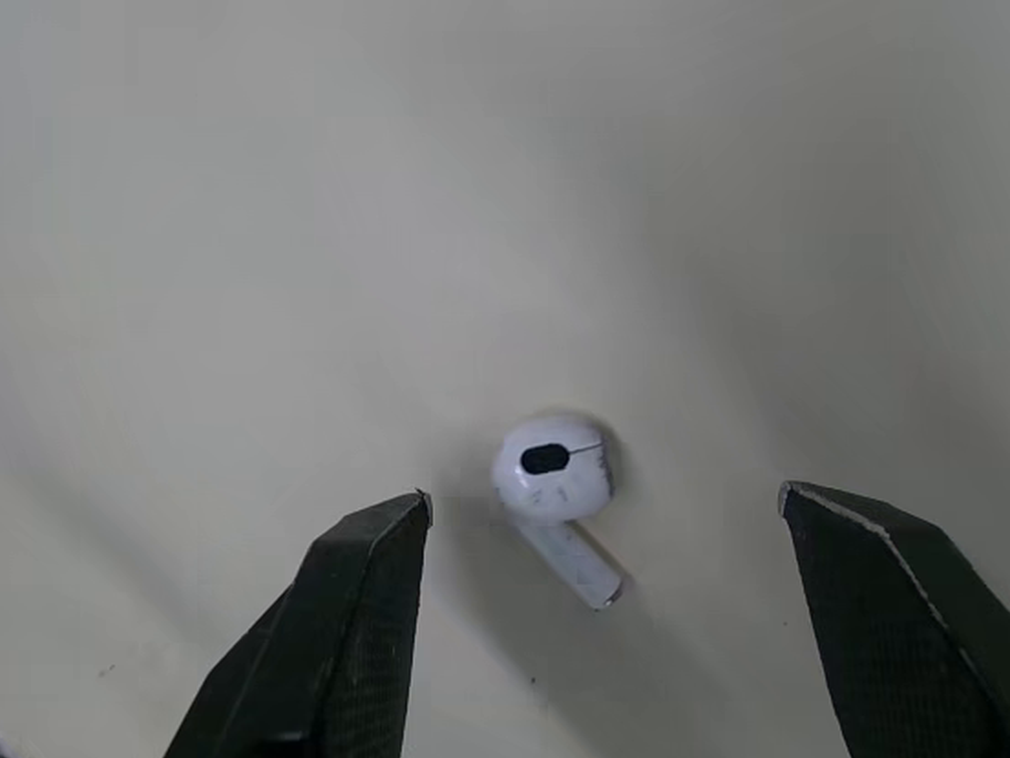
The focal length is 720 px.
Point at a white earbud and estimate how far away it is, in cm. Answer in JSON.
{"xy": [550, 473], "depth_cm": 10.3}
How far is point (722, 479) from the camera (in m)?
0.108
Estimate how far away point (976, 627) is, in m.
0.064
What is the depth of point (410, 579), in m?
0.093
